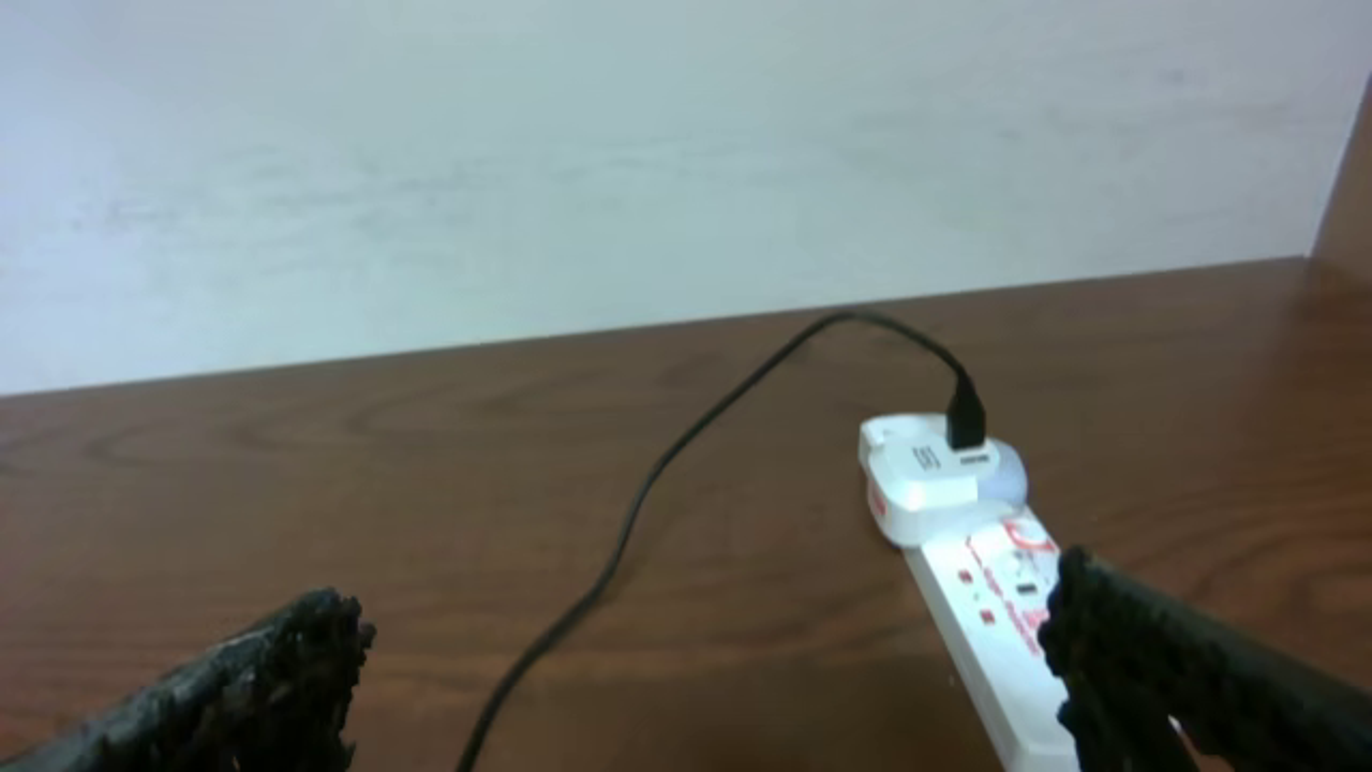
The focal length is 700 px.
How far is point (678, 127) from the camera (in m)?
0.532
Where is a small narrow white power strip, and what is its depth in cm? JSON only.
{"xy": [946, 494], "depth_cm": 31.0}
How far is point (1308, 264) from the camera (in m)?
0.589
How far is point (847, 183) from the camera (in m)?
0.560
